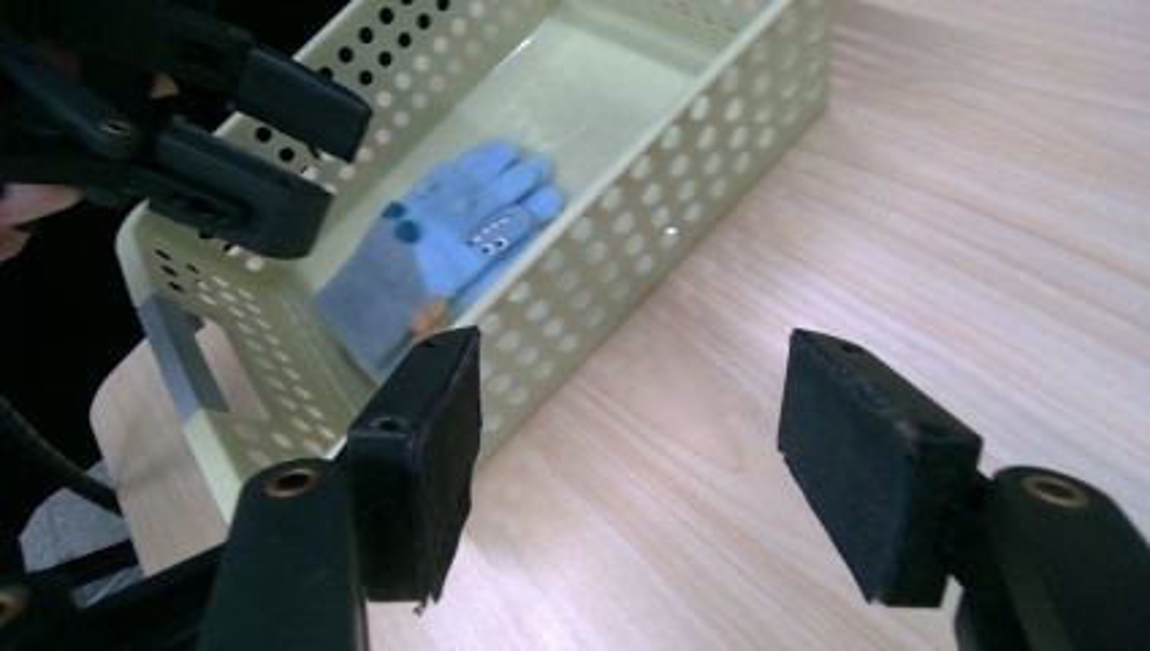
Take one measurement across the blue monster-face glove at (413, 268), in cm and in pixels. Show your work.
Actual span ≈ 13.7 cm
Endpoints: (334, 336), (540, 160)
Span in the image = √((540 − 334)² + (336 − 160)²) = 271 px
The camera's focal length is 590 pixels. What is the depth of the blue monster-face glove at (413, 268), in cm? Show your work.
Distance from the camera = focal length × actual span / span in the image = 590 × 13.7 / 271 = 29.8 cm
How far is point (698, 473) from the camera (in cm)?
22.3
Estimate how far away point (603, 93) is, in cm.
32.5
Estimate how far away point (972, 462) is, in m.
0.07
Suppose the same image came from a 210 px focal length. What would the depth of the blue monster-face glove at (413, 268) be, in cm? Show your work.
Distance from the camera = focal length × actual span / span in the image = 210 × 13.7 / 271 = 10.6 cm
